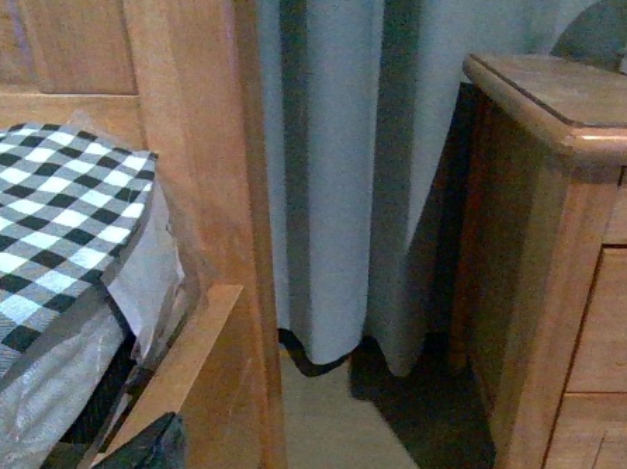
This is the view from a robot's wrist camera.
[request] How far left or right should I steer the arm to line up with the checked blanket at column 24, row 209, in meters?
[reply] Left: 0.164 meters
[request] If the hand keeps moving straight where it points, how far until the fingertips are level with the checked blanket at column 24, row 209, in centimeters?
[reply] Approximately 17.5 centimeters
